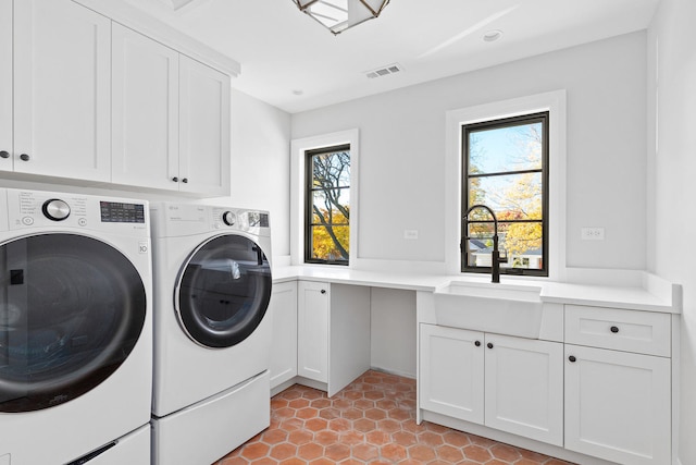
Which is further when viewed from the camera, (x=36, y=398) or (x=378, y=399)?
(x=378, y=399)

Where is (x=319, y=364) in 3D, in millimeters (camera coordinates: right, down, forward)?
(-209, 953, 2570)

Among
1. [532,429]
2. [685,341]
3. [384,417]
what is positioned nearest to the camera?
[685,341]

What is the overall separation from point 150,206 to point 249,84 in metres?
1.63

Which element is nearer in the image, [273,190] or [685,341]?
[685,341]

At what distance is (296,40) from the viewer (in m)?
2.27

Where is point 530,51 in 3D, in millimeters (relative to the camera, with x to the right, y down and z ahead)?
(1226, -1215, 2387)

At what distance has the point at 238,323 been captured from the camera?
76.3 inches

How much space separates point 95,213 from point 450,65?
2402mm

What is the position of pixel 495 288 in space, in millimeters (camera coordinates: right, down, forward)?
(978, 368, 2355)

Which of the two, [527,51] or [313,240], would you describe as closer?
[527,51]

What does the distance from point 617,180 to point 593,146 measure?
26 centimetres

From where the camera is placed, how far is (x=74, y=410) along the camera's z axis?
131 centimetres

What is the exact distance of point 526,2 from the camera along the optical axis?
189 cm

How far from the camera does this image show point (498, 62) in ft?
8.33

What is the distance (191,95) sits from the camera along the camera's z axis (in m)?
2.26

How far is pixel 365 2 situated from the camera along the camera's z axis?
1402 mm

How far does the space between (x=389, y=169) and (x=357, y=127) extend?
1.70 feet

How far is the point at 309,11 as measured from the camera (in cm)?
153

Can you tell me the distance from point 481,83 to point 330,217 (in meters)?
1.74

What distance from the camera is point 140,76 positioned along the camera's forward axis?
197cm

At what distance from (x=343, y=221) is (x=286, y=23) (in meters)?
1.78

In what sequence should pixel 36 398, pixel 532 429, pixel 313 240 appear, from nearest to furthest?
pixel 36 398 < pixel 532 429 < pixel 313 240
